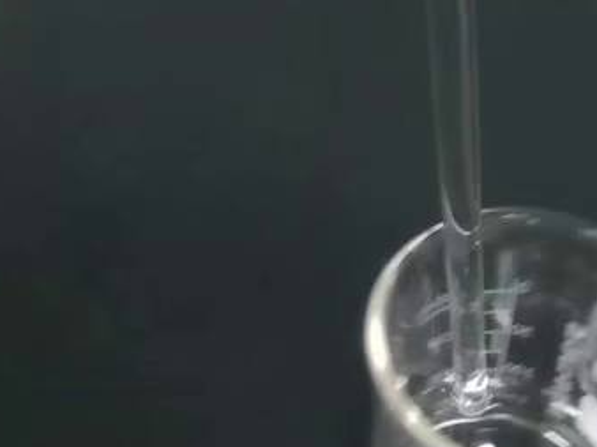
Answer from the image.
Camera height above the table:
0.287 meters
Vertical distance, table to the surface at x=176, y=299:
0.000 meters
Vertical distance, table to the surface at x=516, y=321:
0.059 meters
